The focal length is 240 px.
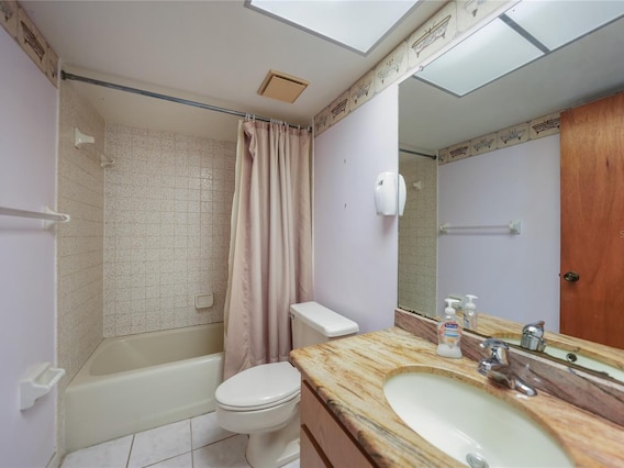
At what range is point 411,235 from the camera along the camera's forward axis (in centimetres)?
116

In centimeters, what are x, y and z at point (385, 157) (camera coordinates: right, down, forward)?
(37, -39, 125)

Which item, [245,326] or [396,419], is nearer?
[396,419]

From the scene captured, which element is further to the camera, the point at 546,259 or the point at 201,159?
the point at 201,159

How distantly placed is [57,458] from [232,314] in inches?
41.0

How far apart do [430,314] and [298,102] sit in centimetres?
149

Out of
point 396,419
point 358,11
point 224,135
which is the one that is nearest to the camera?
point 396,419

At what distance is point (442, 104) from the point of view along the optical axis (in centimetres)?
107

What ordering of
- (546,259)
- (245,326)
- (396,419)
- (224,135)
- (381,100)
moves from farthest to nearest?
(224,135)
(245,326)
(381,100)
(546,259)
(396,419)

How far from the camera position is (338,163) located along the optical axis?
63.0 inches

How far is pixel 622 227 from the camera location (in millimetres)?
605

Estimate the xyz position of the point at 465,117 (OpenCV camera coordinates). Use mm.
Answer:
(605, -464, 978)

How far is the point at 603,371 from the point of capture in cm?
62

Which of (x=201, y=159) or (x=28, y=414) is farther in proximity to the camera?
(x=201, y=159)

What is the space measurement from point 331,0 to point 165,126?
5.47ft

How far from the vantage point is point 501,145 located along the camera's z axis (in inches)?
33.6

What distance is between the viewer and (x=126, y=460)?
127cm

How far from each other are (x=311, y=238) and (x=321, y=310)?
556mm

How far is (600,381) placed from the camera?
0.58 metres

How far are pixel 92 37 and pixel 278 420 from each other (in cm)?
197

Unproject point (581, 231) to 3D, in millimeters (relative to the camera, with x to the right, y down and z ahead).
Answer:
(726, -8, 673)

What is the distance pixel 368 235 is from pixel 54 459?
6.35ft

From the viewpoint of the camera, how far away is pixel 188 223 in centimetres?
219
